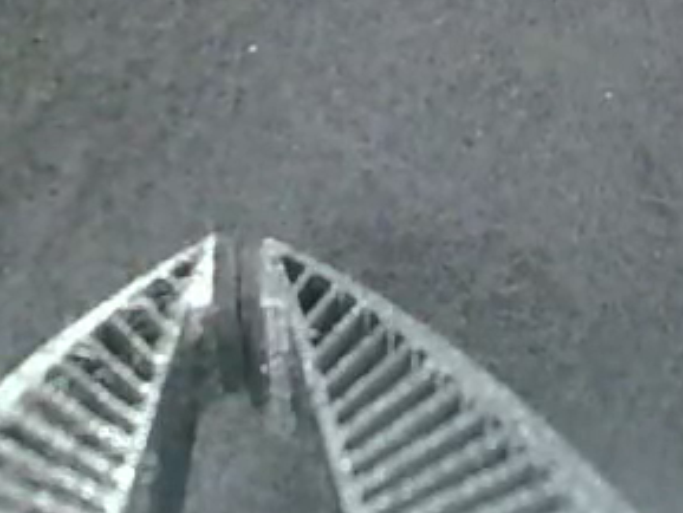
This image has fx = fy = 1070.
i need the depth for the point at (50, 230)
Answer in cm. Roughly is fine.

About 15 cm

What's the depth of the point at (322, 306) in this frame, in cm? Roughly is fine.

About 12 cm

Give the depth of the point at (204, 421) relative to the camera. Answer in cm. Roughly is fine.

About 15 cm

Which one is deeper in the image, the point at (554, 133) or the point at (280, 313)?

The point at (554, 133)

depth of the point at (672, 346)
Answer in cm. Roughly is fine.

About 17 cm

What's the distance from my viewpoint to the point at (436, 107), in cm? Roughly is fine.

About 16 cm

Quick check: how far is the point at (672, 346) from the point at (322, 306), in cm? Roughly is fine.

About 7 cm

